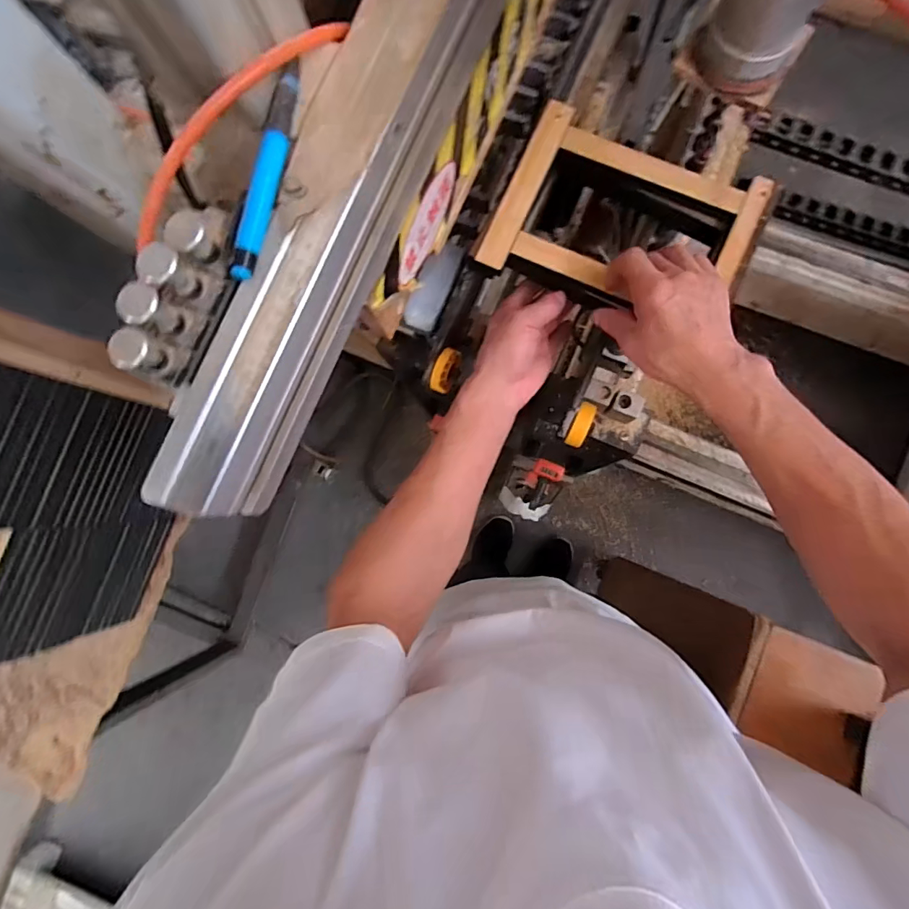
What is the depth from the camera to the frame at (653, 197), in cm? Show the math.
Opposite edges: (509, 179), (744, 266)
True size parallel to the image plane ~ 24.7 cm
Size in pixels = sqrt((744 - 509)**2 + (266 - 179)**2) = 251 px
Focal length ~ 470 px
Distance from the camera = focal length * true size / size in pixels = 470 * 24.7 / 251 = 46.3 cm
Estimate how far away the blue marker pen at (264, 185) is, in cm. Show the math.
Opposite edges: (297, 65), (237, 282)
True size parallel to the image plane ~ 12.0 cm
Size in pixels = sqrt((297 - 237)**2 + (282 - 65)**2) = 225 px
Distance from the camera = focal length * true size / size in pixels = 470 * 12.0 / 225 = 25.1 cm
